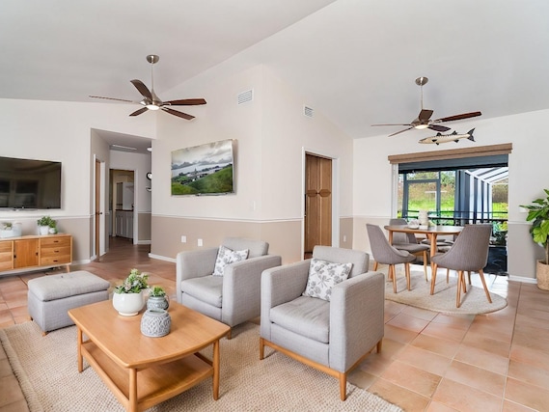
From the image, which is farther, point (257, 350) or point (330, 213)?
point (330, 213)

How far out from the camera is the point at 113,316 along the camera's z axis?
6.54ft

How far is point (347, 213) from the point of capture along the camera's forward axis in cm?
645

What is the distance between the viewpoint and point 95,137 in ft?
18.2

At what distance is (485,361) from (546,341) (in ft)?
2.79

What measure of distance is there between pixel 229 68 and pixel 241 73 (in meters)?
0.24

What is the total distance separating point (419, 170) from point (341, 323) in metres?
6.76

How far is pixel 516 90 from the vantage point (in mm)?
4265

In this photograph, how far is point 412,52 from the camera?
3725mm

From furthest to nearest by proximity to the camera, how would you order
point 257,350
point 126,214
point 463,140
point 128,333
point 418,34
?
point 126,214
point 463,140
point 418,34
point 257,350
point 128,333

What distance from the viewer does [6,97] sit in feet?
14.3

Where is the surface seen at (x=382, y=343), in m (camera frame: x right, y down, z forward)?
(0.90, 1.15, 2.59)

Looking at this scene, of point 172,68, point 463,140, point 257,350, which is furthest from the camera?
point 463,140

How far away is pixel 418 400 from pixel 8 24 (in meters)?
4.45

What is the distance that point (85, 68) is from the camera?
3776 millimetres

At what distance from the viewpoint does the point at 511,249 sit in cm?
486

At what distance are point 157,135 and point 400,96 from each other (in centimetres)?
449

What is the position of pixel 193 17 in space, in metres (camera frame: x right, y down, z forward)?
(-0.82, -1.88, 2.99)

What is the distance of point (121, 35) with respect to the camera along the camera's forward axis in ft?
10.3

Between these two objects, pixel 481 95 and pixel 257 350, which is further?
pixel 481 95

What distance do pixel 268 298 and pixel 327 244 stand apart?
13.6ft

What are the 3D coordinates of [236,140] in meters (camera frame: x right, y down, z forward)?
(-0.58, -1.00, 4.60)

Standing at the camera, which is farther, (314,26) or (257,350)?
(314,26)
